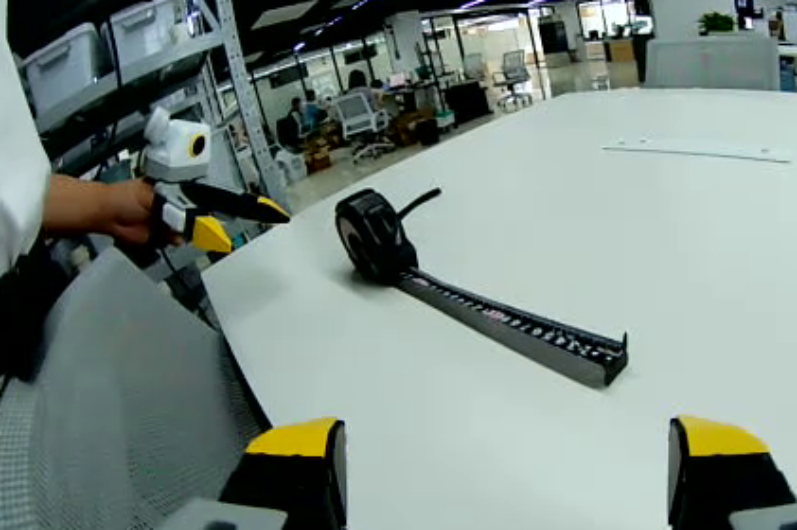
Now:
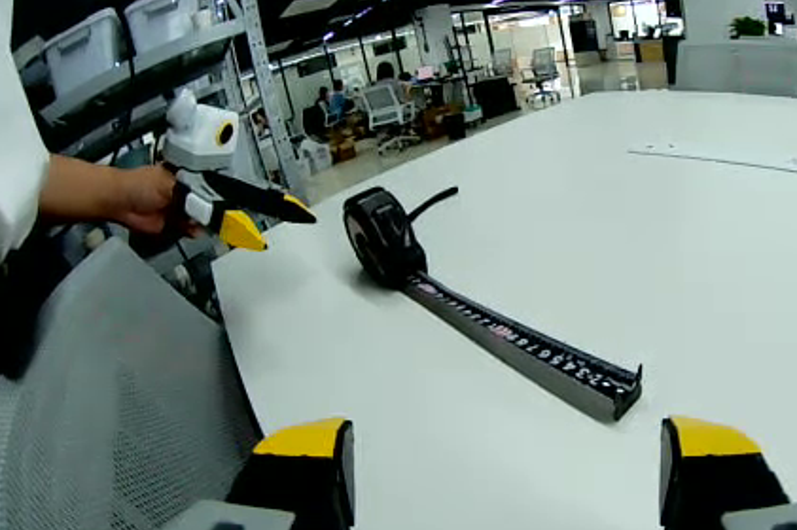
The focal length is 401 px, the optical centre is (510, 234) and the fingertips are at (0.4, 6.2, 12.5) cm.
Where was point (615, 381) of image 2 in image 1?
[603, 350]
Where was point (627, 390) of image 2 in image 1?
[615, 357]
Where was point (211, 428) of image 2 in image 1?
[218, 425]
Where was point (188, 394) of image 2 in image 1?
[192, 394]
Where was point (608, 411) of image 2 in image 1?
[598, 377]
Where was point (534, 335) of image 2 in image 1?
[526, 316]
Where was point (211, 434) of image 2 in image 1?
[218, 430]
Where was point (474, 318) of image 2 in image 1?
[467, 306]
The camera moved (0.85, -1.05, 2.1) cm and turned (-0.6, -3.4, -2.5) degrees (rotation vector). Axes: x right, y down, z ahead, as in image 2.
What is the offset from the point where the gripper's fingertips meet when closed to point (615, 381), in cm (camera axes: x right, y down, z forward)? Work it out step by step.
Same point in image 1: (603, 350)
Lens distortion: too large to triangulate
Depth ≈ 19.9 cm
Right of the camera ≈ 5.6 cm
Down from the camera ≈ 7.9 cm
Offset = (right, down, depth) − fingertips = (5.6, 7.9, 19.9) − (0.4, 6.2, 12.5) = (5.2, 1.7, 7.4) cm
Is that point where the fingertips would close? no
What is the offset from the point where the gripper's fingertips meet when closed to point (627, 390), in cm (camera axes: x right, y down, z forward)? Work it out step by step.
Same point in image 1: (615, 357)
Lens distortion: too large to triangulate
Depth ≈ 19.1 cm
Right of the camera ≈ 6.1 cm
Down from the camera ≈ 8.2 cm
Offset = (right, down, depth) − fingertips = (6.1, 8.2, 19.1) − (0.4, 6.2, 12.5) = (5.7, 2.0, 6.6) cm
Is that point where the fingertips would close? no
